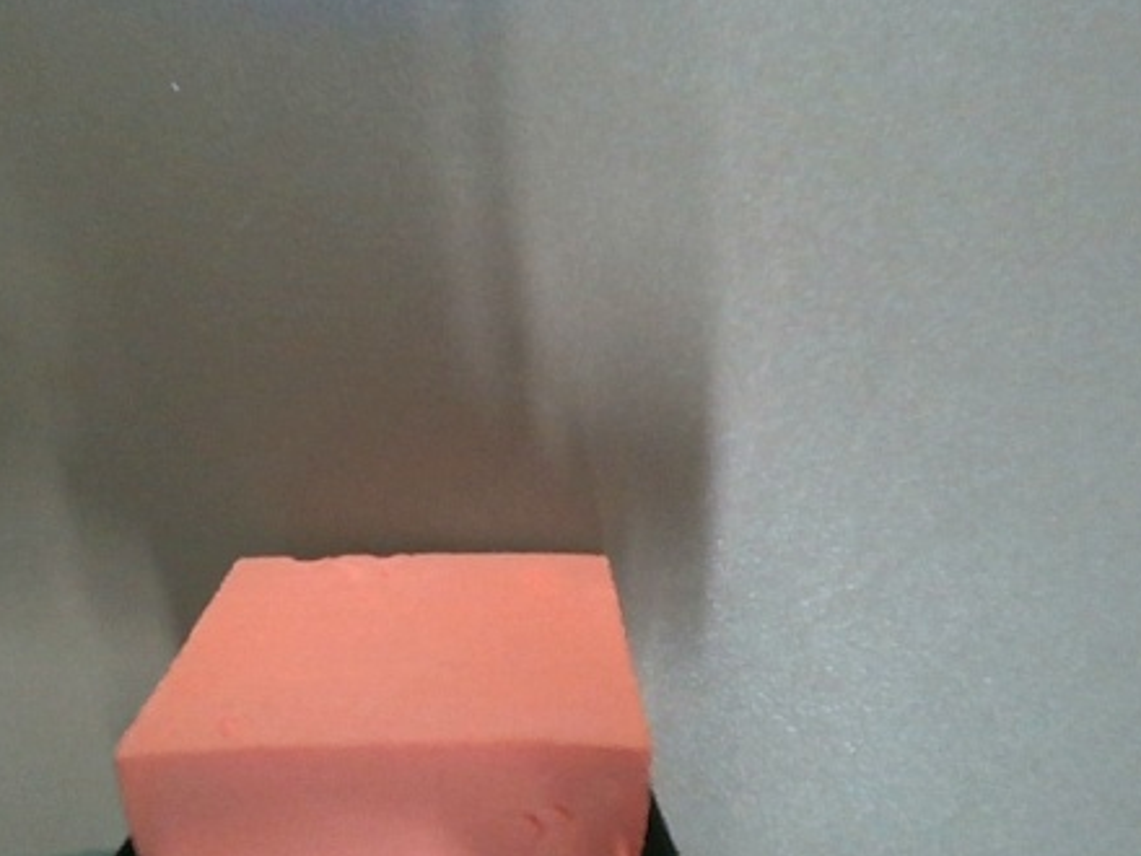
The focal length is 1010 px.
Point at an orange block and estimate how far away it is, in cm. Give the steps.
Pixel: (382, 763)
Opposite edges: (128, 811), (646, 811)
Size in the image = 646 - 128 = 518 px
Physical size ≈ 5.7 cm
Distance = focal length · physical size / size in the image = 1010 · 5.7 / 518 = 11.1 cm
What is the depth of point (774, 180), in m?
0.153
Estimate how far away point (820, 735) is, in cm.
17.3
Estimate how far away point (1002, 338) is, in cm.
15.5
